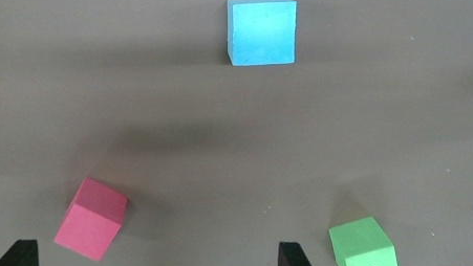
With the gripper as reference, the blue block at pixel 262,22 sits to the right.
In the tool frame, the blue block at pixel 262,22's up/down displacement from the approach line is 11.4 cm up.
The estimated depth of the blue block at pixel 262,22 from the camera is 38.6 cm.
